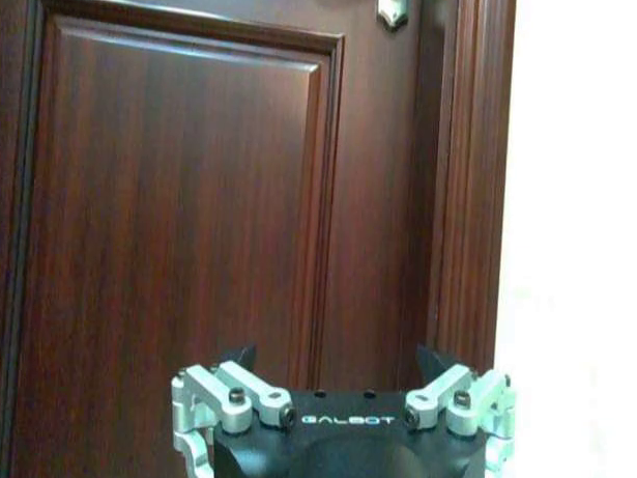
<question>Distance from camera: which is greater, point column 515, row 69 or point column 195, row 200?</question>
<answer>Point column 195, row 200.</answer>
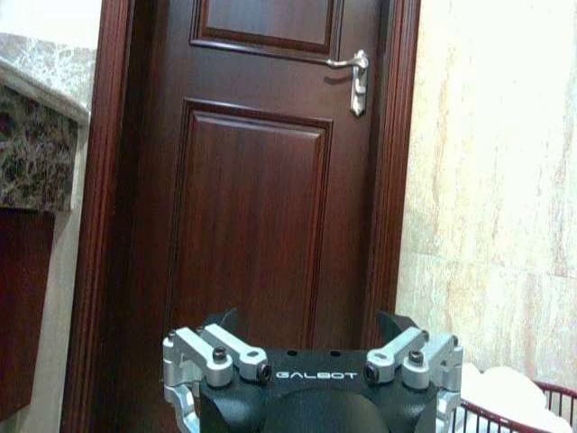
<question>Distance from camera: which is greater, point column 224, row 387 or point column 258, row 43?</question>
<answer>Point column 258, row 43.</answer>
